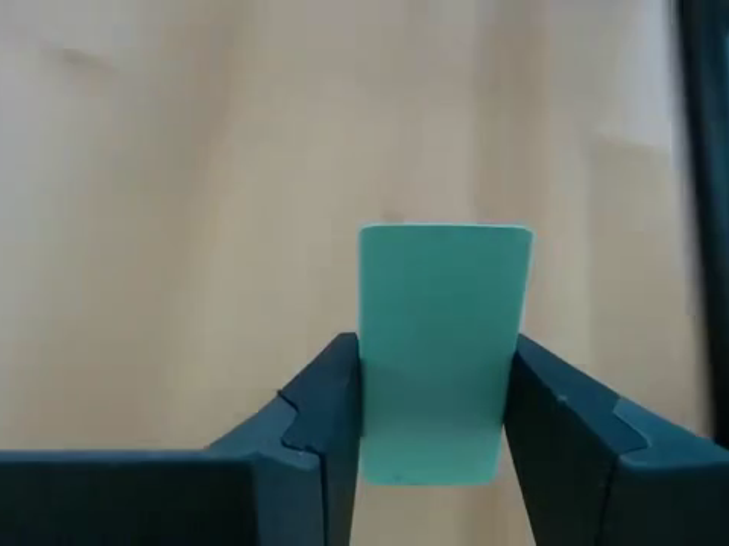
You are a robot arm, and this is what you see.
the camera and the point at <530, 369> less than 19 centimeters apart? yes
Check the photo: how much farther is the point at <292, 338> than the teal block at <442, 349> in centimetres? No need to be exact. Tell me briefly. It's 9 centimeters farther away.
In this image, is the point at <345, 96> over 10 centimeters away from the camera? yes
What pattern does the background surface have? It has a blurry, streaky light wood grain.
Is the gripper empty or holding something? Holding something
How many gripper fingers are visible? Two gripper fingers are visible.
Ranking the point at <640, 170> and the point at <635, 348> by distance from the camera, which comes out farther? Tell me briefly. The point at <640, 170> is more distant.
